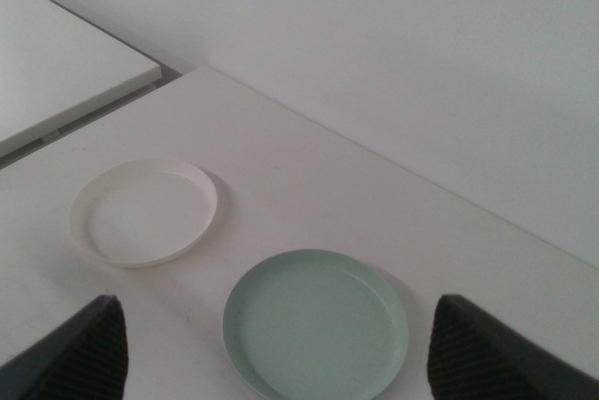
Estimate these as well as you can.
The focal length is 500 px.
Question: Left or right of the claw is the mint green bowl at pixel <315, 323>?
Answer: I'm going with right.

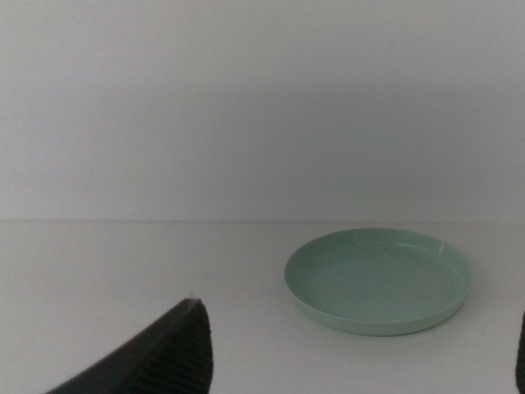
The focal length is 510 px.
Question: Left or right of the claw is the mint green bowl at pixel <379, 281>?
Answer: I'm going with right.

